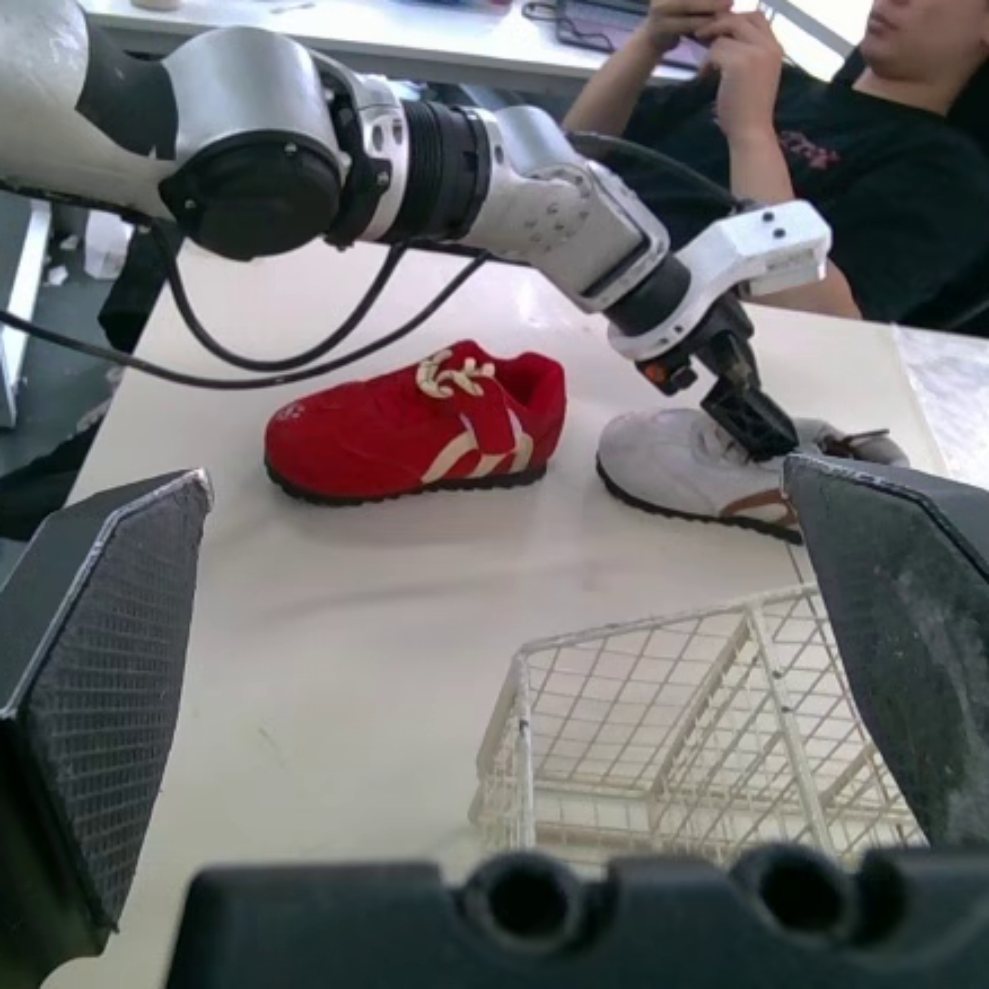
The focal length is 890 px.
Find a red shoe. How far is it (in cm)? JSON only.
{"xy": [461, 418], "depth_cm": 44.9}
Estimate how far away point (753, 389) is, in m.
0.463
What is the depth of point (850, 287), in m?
0.858
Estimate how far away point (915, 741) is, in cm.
7.7
